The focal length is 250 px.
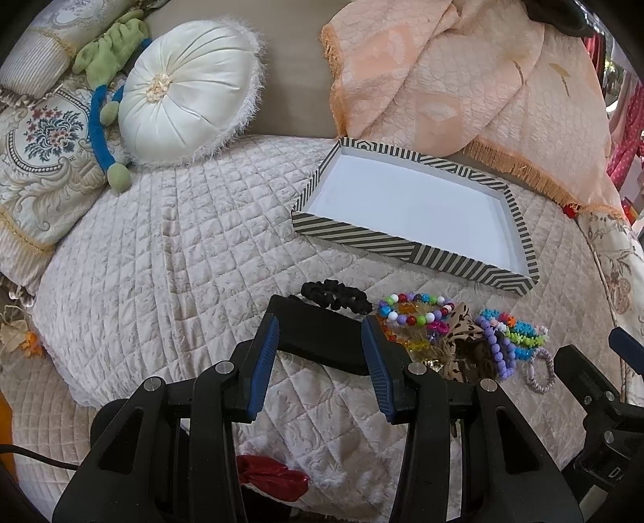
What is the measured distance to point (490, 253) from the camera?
0.948 ft

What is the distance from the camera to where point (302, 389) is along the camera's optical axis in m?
0.194

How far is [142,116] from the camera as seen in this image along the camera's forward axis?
36.5 cm

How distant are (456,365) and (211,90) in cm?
55.4

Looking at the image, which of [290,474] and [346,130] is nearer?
[290,474]

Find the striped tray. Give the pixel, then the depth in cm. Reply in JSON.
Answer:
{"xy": [419, 246], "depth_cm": 25.2}

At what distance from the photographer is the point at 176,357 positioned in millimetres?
206

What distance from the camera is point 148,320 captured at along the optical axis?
9.00 inches

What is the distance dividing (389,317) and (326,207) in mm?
182

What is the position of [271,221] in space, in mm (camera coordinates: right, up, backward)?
(-64, 58, -329)

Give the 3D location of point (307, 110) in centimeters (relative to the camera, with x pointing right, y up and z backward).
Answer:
(-2.5, 35.1, -49.2)

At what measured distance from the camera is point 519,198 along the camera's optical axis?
0.381 m

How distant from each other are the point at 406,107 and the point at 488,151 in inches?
7.61

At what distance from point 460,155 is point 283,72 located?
1.407 feet

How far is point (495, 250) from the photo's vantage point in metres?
0.294

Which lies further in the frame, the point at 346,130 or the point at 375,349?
the point at 346,130

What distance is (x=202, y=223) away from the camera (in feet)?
1.076

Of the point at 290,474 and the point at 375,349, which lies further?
the point at 290,474

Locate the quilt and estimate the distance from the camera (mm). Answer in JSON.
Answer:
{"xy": [161, 250], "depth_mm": 289}
